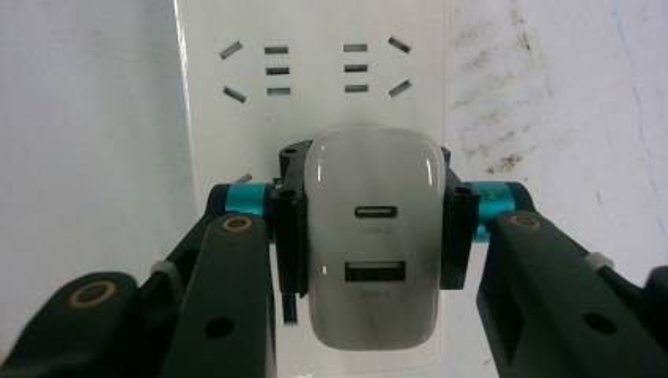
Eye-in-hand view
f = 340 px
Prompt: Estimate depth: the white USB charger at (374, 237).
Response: 83 millimeters.

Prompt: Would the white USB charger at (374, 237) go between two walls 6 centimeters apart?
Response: Yes.

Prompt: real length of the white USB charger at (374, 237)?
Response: 57 millimeters.

